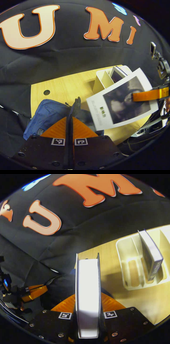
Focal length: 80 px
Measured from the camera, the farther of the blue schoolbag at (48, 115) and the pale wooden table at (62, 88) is the pale wooden table.
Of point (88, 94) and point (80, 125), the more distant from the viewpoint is point (88, 94).
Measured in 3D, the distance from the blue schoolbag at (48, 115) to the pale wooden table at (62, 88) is 31.6 cm.
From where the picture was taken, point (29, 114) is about 69.1 cm away.
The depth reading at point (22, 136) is 34.5 cm.
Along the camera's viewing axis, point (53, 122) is 32.7 cm out.
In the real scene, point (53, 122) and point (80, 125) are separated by 31.1 cm, point to point.
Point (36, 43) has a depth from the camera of 28.2 cm.
